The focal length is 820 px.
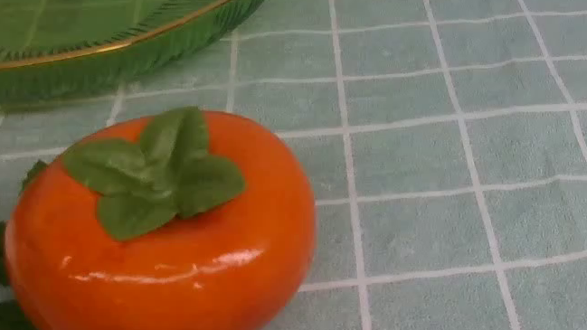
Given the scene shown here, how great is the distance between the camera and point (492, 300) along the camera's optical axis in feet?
0.840

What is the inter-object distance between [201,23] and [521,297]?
177 mm

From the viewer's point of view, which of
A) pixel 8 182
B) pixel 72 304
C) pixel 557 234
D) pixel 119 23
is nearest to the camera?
pixel 72 304

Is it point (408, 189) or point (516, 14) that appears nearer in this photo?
point (408, 189)

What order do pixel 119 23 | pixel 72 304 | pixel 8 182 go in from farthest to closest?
pixel 119 23, pixel 8 182, pixel 72 304

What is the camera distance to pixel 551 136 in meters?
0.308

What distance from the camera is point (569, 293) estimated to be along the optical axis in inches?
9.96

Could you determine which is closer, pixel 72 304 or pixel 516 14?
pixel 72 304

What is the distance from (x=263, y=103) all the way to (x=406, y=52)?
0.222 feet

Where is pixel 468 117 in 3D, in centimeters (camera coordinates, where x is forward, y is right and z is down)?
(32.2, 7.0, -1.9)

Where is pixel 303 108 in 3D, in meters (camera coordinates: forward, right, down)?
(0.340, 0.004, -0.023)

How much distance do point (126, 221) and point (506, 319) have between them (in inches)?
4.62

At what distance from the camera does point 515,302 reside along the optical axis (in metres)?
0.254

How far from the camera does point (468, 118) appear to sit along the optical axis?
321 mm

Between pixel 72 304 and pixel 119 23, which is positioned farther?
pixel 119 23

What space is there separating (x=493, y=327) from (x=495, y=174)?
2.71 inches

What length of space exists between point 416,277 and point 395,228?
0.023m

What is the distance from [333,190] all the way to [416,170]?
0.105ft

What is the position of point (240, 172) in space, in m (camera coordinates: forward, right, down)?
(0.225, -0.014, 0.002)

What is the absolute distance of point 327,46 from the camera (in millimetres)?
371

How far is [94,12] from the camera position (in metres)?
0.408

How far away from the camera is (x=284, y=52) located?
0.372 meters

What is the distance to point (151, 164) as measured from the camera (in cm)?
22.9
